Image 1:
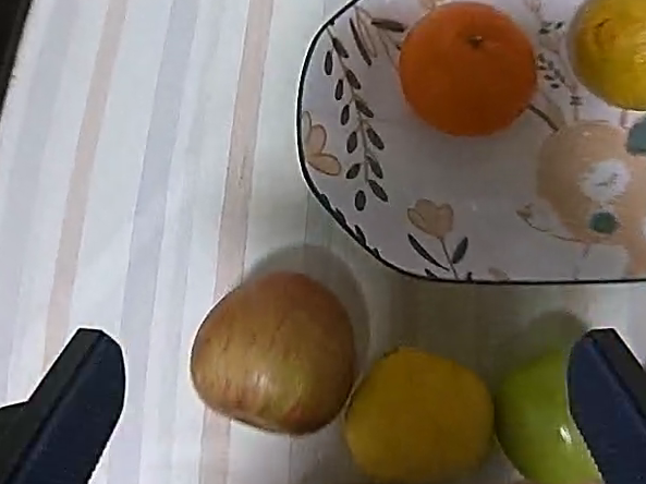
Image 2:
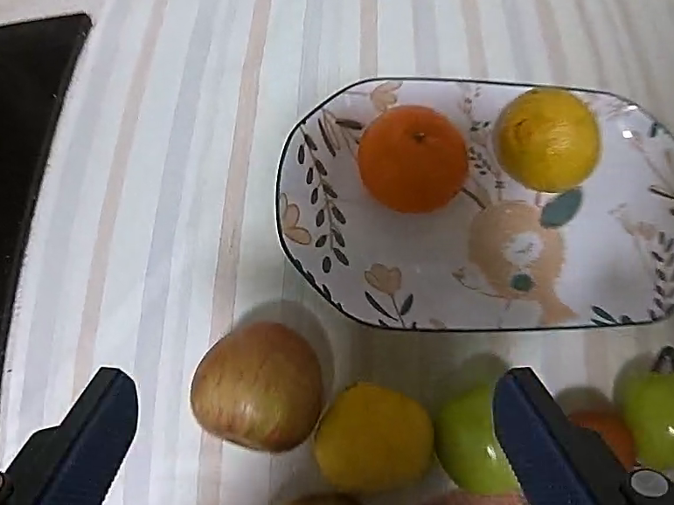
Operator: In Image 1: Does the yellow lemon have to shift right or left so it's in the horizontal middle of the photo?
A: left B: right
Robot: A: left
